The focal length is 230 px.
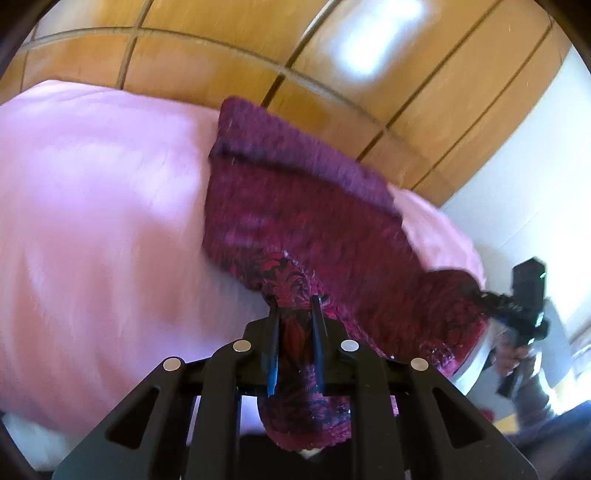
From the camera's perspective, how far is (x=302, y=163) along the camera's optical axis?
1.178 ft

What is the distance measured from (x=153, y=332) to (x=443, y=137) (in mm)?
1005

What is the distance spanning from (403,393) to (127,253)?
0.210 metres

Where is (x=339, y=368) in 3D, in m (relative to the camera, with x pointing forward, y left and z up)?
(0.068, -0.016, -0.042)

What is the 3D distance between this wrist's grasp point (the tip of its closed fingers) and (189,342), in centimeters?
9.0

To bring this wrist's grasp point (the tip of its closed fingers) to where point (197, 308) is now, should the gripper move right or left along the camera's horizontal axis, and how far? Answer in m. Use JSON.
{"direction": "left", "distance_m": 0.079}

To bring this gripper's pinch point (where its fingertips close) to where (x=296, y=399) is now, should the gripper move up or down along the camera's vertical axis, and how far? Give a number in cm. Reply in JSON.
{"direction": "down", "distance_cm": 4.2}

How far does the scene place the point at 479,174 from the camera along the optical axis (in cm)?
85.7

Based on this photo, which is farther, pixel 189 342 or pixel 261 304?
pixel 261 304

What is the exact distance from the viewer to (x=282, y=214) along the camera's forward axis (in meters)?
0.278

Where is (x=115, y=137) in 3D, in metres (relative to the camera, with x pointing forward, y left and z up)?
(0.216, 0.248, 0.150)

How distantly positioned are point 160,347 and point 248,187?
0.217 metres

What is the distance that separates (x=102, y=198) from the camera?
6.50 inches

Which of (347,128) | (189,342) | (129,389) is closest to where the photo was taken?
(129,389)

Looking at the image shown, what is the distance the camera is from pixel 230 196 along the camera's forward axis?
258 millimetres

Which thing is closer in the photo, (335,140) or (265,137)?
(265,137)

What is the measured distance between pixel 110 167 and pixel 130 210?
7.7 cm

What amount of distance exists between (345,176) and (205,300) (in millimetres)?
335

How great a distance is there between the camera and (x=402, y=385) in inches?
2.44

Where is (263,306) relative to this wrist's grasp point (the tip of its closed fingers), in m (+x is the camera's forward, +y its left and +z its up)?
(0.075, 0.028, -0.023)

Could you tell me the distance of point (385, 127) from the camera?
0.620 metres

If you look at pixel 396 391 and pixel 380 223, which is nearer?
pixel 396 391

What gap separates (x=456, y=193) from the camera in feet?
3.264

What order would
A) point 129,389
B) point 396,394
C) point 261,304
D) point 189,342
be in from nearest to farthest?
point 396,394, point 129,389, point 189,342, point 261,304

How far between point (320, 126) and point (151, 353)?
2.112ft

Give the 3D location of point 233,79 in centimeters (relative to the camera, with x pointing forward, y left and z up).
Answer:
(41.0, 14.0, 38.3)

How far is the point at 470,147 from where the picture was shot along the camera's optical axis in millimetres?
732
